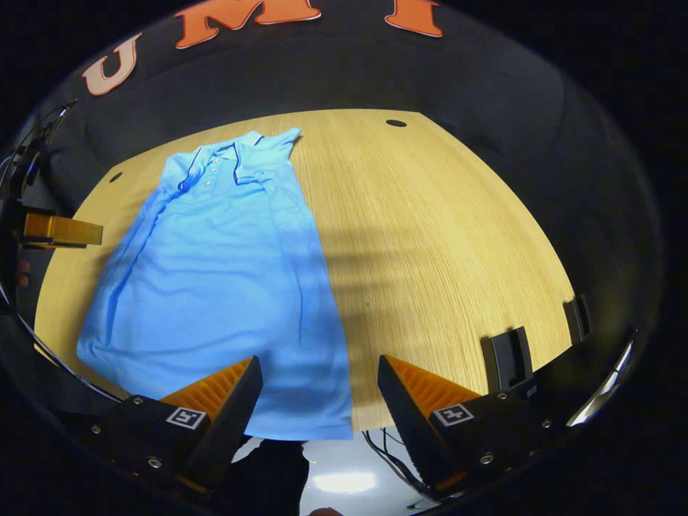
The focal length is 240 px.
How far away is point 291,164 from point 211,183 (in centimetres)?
13.3

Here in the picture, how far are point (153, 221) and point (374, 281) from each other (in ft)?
1.050

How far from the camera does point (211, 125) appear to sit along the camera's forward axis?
0.474 meters

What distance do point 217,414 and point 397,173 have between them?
370 millimetres

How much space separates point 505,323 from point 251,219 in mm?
323

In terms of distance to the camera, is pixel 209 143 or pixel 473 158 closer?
pixel 473 158

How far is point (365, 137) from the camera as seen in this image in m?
0.403

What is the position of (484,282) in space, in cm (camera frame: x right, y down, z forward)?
(15.7, 2.8, 22.0)

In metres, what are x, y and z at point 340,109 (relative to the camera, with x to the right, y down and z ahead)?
(0.006, -0.478, 0.525)

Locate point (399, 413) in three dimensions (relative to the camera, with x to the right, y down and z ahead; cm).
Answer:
(3.2, 9.0, 9.1)

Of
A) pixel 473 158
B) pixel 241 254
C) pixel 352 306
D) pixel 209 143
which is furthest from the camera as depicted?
pixel 209 143

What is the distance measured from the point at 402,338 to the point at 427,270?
3.30 inches

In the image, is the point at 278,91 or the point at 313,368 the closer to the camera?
the point at 313,368

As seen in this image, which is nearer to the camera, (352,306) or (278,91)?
(352,306)

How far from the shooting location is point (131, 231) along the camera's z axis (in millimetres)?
231

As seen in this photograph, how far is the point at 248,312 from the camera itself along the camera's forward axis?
7.59 inches

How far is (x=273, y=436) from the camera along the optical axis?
127 mm

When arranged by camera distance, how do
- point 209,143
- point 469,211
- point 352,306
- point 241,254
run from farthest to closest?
point 209,143 → point 469,211 → point 241,254 → point 352,306

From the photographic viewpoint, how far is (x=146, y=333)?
0.164 m

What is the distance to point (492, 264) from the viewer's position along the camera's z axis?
0.765 feet

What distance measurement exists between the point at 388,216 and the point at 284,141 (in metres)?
0.258

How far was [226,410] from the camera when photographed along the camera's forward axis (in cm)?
7.0

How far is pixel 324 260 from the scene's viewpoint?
0.745 feet
